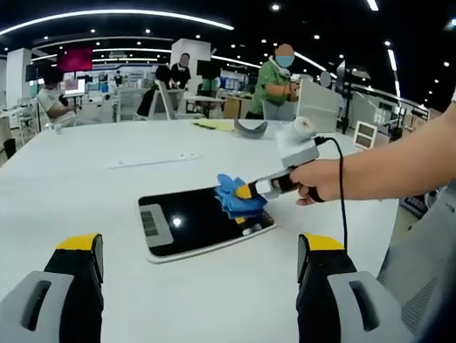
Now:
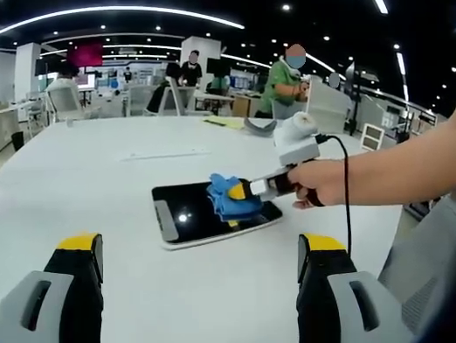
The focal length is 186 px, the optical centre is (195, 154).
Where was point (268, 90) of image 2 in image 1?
[259, 91]
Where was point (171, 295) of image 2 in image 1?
[164, 306]
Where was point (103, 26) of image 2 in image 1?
[93, 30]
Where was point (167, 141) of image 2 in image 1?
[157, 146]
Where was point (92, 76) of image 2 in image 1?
[82, 81]
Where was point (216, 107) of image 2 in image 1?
[207, 109]
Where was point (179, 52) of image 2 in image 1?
[169, 54]
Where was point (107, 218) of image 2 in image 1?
[97, 229]
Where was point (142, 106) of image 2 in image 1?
[132, 110]
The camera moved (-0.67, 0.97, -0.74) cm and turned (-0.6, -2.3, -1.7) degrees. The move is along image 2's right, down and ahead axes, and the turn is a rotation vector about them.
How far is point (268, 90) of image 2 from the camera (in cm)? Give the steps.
In image 1: (259, 91)
Lens distortion: too large to triangulate
Estimated depth ≈ 161.4 cm
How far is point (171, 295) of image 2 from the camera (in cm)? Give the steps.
In image 1: (164, 306)
Lens distortion: too large to triangulate
Estimated depth ≈ 17.4 cm
